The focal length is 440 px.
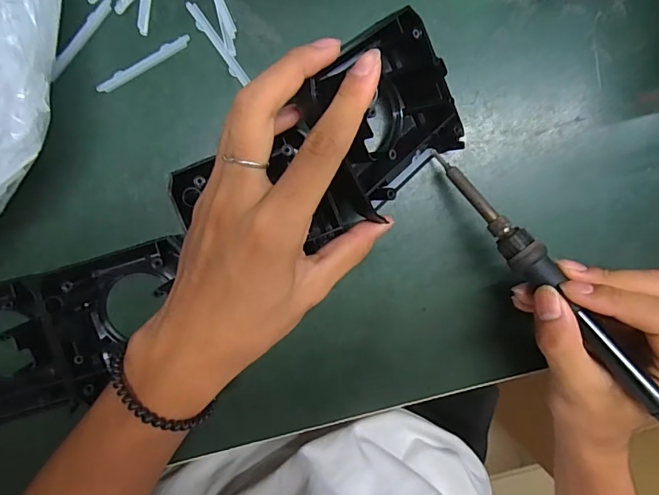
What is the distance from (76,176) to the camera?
281mm

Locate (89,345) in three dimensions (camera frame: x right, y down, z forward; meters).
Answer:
(-0.156, 0.064, 0.284)

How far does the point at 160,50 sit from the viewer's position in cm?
27.9

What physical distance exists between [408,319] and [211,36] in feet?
0.742

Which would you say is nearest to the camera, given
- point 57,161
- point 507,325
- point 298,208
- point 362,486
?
point 298,208

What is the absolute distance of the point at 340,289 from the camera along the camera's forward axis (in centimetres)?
30.2

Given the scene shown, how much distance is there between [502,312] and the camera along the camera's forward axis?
1.010 ft

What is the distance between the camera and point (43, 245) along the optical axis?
0.287 m

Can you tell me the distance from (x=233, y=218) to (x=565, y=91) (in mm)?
243

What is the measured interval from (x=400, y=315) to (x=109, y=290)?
19.6 centimetres

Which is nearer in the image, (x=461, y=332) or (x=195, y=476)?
(x=461, y=332)

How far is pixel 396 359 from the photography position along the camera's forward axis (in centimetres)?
30.7

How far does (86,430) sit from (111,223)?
124mm

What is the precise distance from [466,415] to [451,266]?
248mm

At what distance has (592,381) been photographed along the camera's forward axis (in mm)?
249

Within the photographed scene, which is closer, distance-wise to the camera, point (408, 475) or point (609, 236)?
point (609, 236)

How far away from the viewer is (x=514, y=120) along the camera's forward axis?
298mm

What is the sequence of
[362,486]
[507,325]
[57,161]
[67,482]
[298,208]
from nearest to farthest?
1. [298,208]
2. [67,482]
3. [57,161]
4. [507,325]
5. [362,486]

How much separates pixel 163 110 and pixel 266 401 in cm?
20.6

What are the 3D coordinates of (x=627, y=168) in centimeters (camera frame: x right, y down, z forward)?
(20.4, -5.4, 30.6)

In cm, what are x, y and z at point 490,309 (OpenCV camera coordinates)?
(11.2, 4.3, 30.9)

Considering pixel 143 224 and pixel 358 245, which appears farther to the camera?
pixel 143 224

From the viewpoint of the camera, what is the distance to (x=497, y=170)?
0.300 metres
